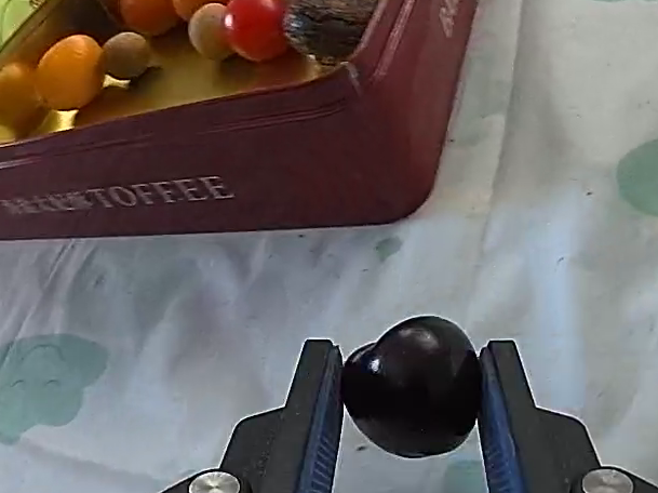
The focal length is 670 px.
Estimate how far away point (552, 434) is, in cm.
9.2
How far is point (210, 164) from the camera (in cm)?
18.5
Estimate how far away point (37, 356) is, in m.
0.201
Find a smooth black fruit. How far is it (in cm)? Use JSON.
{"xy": [410, 400], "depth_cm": 10.9}
